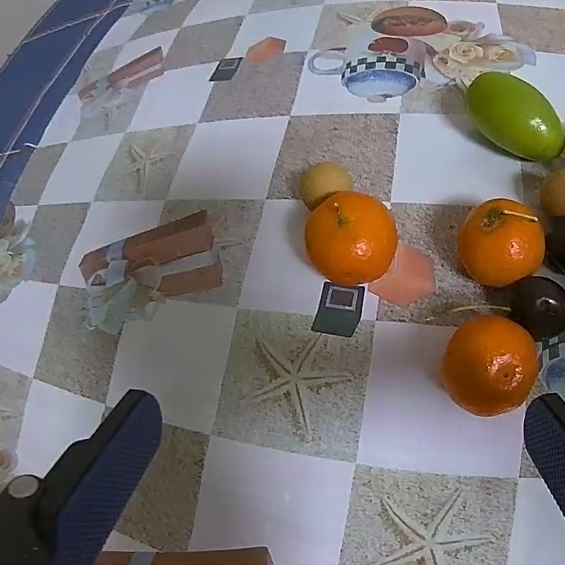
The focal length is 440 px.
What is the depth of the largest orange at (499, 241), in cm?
17.6
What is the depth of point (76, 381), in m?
0.207
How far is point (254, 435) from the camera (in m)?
0.178
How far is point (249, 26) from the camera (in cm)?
30.9
